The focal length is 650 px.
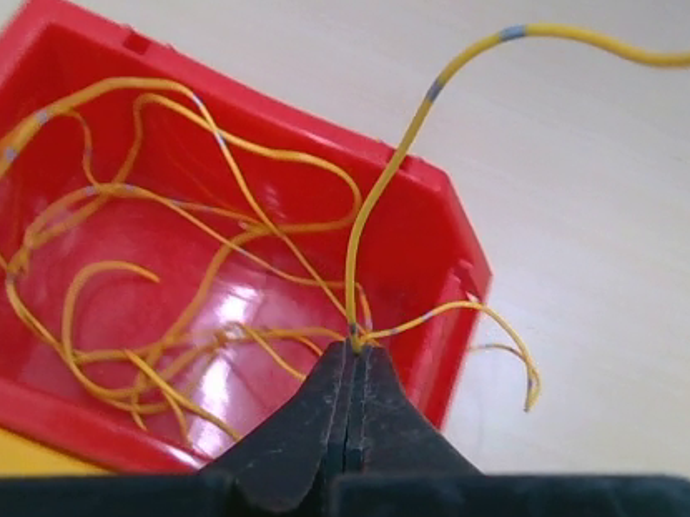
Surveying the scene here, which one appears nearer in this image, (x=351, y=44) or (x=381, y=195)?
(x=381, y=195)

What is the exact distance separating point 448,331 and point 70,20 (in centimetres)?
15.6

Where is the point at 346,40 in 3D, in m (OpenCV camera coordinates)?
(0.001, -0.106, 0.322)

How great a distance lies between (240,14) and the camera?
31.3 centimetres

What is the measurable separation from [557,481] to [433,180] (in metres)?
0.18

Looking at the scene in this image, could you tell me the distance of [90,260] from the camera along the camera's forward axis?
251 millimetres

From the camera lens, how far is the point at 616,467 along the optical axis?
0.27m

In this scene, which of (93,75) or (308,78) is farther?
(308,78)

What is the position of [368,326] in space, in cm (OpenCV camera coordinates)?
(1.0, 2.8, 26.6)

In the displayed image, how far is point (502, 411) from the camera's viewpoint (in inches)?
10.63

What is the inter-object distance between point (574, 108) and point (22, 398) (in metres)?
0.29

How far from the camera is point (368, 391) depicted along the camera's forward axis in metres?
0.11

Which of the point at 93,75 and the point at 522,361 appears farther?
the point at 522,361

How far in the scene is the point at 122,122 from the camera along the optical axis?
22.9 cm

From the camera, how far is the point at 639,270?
12.29 inches

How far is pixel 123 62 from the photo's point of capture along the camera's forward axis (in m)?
0.20

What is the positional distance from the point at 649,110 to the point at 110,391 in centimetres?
30.6
